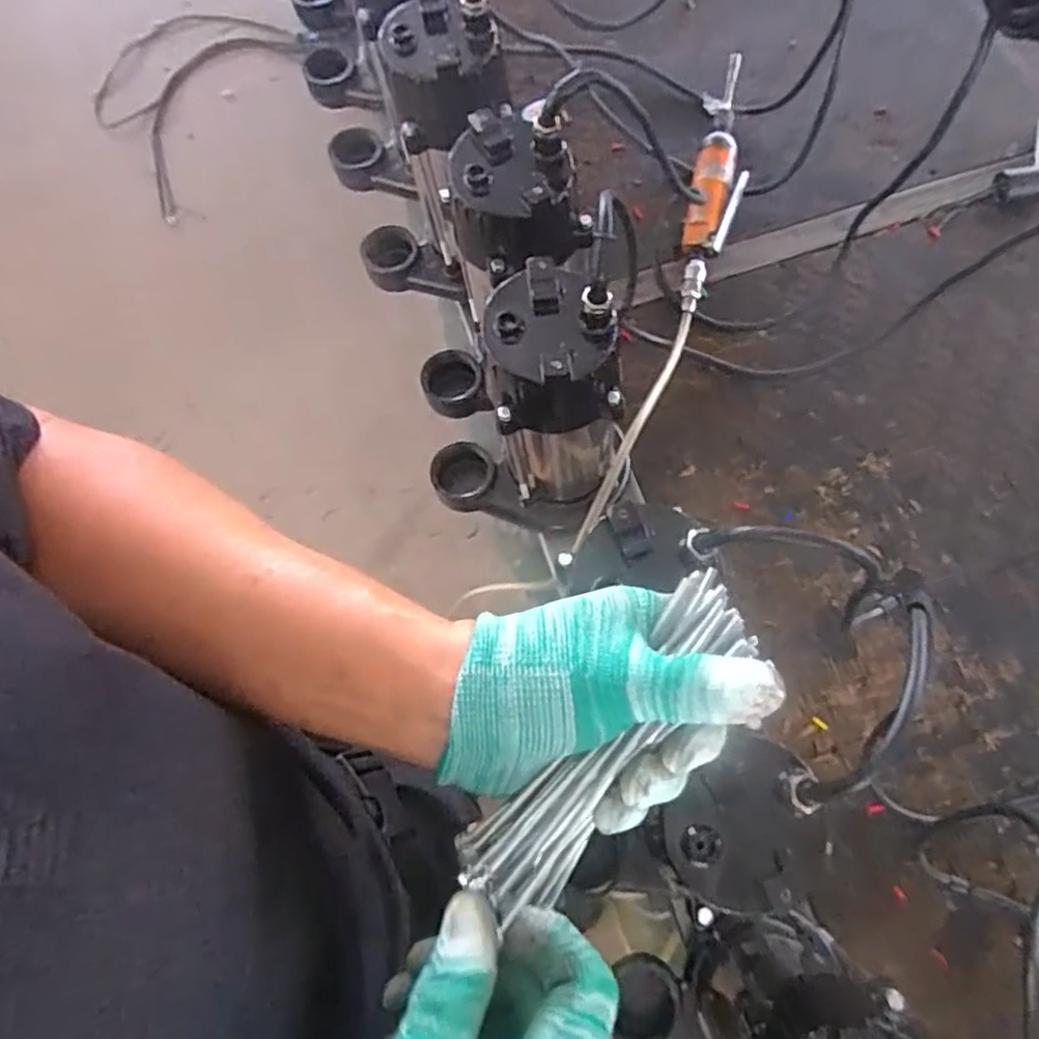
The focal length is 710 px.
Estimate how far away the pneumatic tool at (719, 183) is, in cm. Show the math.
Opposite edges: (742, 63), (680, 291)
True size across the view ≈ 24.8 cm
Apparent size = √((742 - 680)² + (291 - 63)²) = 236 px
Distance from the camera = focal length · true size / apparent size = 710 · 24.8 / 236 = 74.6 cm
